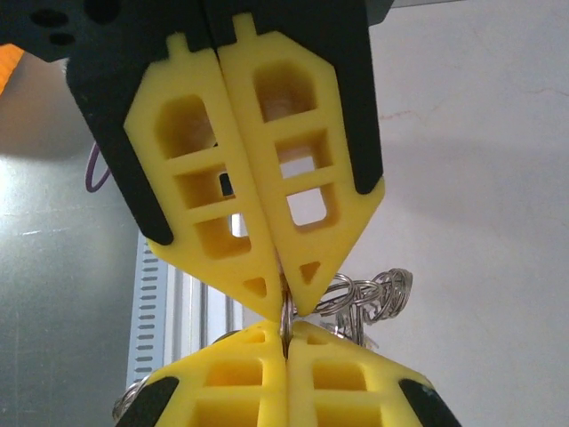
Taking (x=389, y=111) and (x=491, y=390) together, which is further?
(x=389, y=111)

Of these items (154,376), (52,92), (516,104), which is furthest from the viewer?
(52,92)

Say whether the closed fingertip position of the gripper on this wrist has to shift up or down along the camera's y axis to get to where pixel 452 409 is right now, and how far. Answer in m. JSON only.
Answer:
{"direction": "down", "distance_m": 0.160}

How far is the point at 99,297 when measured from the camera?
0.406 m

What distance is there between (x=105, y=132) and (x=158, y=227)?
2.0 cm

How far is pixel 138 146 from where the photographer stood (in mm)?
63

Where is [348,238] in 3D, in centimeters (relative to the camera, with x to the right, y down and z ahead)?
(1.4, 0.5, 7.4)

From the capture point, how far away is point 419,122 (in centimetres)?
46.2

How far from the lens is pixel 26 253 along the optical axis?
431mm

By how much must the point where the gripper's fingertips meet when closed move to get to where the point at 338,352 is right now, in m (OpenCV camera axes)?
(0.010, -0.004, -0.021)

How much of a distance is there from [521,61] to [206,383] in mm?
599

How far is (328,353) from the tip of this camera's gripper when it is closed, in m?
0.023

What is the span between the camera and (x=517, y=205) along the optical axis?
0.412 m

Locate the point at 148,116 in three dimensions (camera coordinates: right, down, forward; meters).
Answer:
(-0.024, -0.017, 0.061)

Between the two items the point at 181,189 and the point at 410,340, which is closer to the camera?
the point at 181,189

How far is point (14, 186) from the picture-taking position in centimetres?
46.7

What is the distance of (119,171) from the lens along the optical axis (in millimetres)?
65

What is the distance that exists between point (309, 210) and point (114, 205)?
9.86 inches

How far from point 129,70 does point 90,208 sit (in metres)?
0.449

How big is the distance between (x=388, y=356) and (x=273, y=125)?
1.181 feet

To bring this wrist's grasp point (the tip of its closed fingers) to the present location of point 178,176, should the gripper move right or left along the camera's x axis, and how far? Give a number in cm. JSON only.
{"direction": "left", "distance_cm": 2.2}

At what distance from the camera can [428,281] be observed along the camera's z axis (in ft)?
1.272

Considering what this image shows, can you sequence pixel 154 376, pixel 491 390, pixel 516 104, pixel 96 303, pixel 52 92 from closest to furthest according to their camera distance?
pixel 154 376 < pixel 491 390 < pixel 96 303 < pixel 516 104 < pixel 52 92

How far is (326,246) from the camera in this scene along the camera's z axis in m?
0.075

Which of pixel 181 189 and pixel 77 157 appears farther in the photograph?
pixel 77 157

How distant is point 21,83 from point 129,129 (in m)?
0.629

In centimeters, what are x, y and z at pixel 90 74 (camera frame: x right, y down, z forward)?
(-3.2, -2.3, 5.8)
